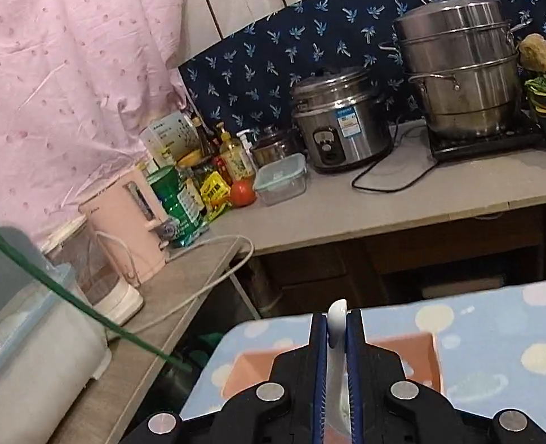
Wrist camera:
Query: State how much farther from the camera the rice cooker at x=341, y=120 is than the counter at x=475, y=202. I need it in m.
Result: 0.304m.
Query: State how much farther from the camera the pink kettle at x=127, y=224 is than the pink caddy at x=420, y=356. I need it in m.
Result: 0.521m.
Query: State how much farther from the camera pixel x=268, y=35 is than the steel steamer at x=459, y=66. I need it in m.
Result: 0.468m.
